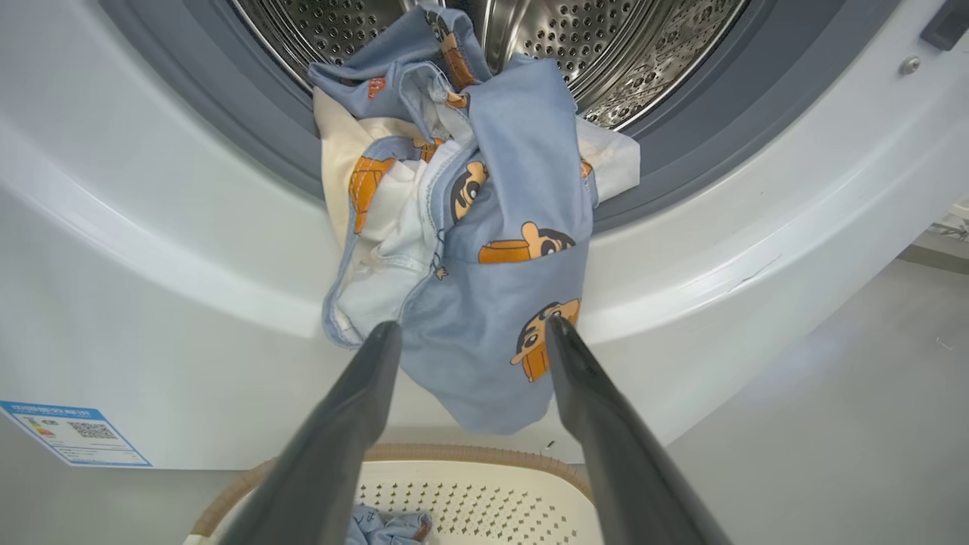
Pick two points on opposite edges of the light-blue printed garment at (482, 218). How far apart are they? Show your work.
Actual size ≈ 11.4 cm
Edge pixels: (347, 226), (591, 212)
Apparent size = √((591 - 347)² + (226 - 212)²) = 244 px
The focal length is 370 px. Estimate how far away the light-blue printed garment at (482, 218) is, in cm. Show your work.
Distance = focal length × actual size / apparent size = 370 × 11.4 / 244 = 17.3 cm
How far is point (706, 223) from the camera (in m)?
0.22
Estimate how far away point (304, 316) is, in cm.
21.6
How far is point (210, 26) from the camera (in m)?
0.14
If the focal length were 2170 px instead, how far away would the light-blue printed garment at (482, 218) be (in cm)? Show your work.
Distance = focal length × actual size / apparent size = 2170 × 11.4 / 244 = 101.4 cm
